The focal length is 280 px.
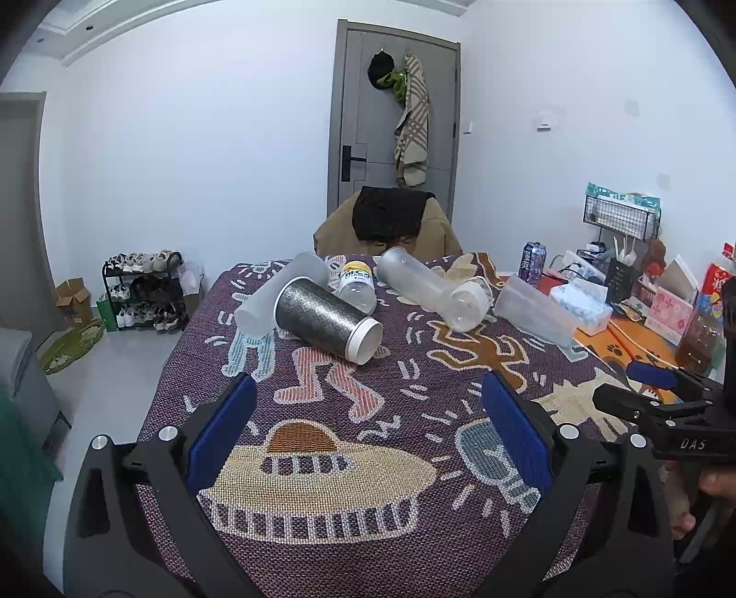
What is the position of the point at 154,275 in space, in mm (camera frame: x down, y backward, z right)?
(-131, -1474, -1410)

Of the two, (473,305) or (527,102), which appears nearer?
(473,305)

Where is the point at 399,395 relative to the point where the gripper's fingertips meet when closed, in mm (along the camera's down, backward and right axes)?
(83, -184, 37)

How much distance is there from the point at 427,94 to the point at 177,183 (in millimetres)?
1726

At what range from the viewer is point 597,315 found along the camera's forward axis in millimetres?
426

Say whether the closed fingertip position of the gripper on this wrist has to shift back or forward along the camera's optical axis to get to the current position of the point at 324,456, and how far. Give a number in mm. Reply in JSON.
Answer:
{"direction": "forward", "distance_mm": 104}

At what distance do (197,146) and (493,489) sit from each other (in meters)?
2.014

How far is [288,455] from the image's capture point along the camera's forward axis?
230mm

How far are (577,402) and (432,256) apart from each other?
0.803m

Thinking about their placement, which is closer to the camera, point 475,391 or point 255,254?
point 475,391

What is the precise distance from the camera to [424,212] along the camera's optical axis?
1058mm

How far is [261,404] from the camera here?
288 millimetres

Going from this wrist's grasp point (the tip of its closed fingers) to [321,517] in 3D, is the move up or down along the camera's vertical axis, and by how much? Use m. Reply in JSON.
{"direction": "down", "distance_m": 0.146}

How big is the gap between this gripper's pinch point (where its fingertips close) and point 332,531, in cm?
15.7

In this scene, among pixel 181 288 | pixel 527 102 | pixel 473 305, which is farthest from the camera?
pixel 181 288

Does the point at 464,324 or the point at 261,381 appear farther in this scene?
the point at 464,324

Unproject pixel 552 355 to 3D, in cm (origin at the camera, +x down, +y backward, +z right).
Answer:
(9.9, -38.4, 30.1)

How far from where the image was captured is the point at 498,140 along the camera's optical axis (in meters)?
1.318

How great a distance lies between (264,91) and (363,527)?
1968 millimetres

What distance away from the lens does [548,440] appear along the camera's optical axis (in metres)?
0.063

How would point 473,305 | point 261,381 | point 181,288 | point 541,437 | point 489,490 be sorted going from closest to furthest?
point 541,437 < point 489,490 < point 261,381 < point 473,305 < point 181,288

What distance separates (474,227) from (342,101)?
46.28 inches

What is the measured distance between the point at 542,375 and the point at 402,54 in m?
2.009

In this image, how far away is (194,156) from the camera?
1.388 metres

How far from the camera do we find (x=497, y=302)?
46.7cm

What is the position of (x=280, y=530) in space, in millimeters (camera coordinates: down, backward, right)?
(187, -158, -69)

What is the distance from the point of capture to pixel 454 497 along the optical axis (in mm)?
194
